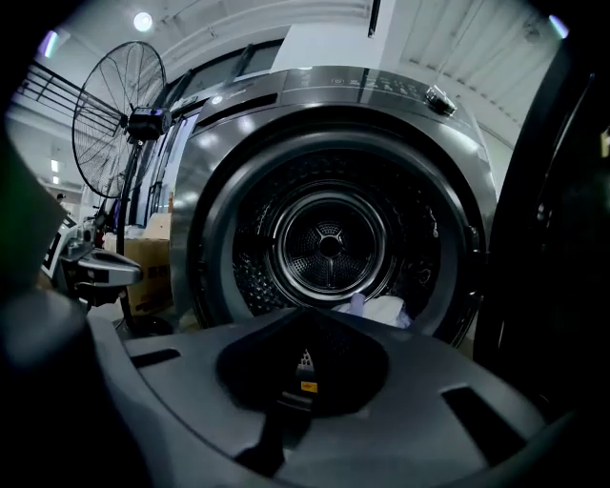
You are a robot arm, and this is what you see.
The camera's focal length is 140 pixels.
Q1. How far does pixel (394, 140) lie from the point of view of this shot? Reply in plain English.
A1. The picture puts pixel (394, 140) at a depth of 7 inches.

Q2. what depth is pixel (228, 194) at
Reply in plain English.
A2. The range from the camera to pixel (228, 194) is 8 inches.

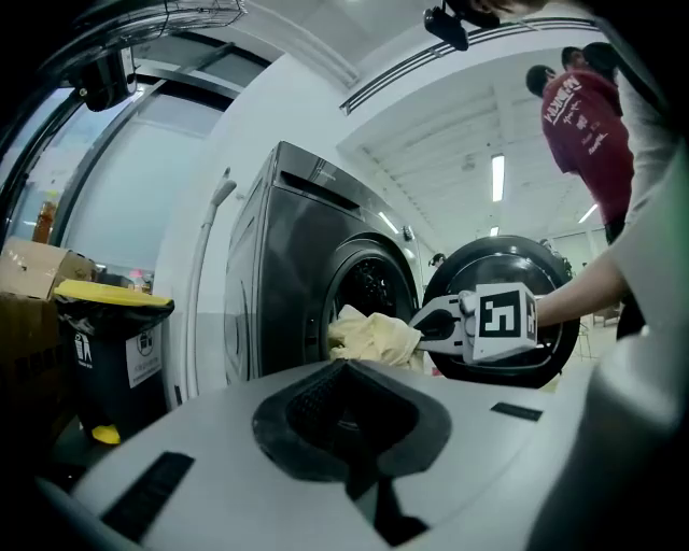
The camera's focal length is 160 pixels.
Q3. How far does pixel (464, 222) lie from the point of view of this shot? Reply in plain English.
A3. The picture puts pixel (464, 222) at a depth of 149 inches.

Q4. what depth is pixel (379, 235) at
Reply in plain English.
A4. The range from the camera to pixel (379, 235) is 16 inches.

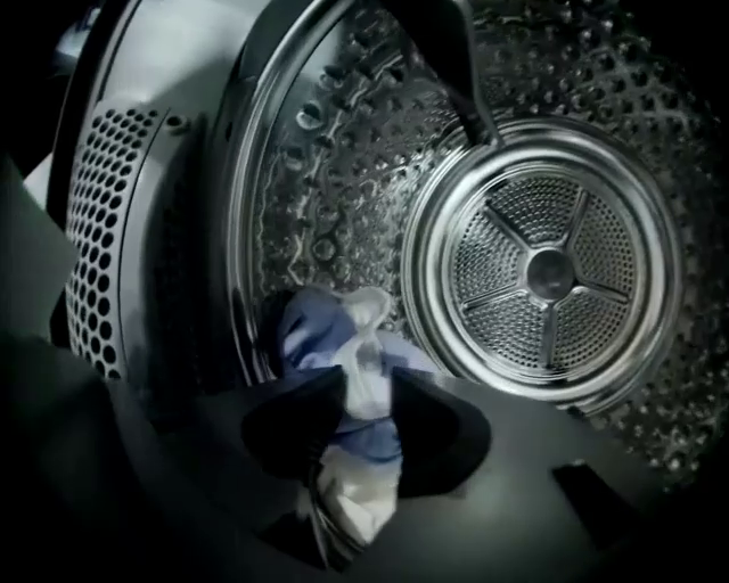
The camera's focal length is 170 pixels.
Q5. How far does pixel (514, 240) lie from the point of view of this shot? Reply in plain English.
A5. The picture puts pixel (514, 240) at a depth of 10 inches.

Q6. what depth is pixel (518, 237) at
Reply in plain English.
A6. The range from the camera to pixel (518, 237) is 10 inches.

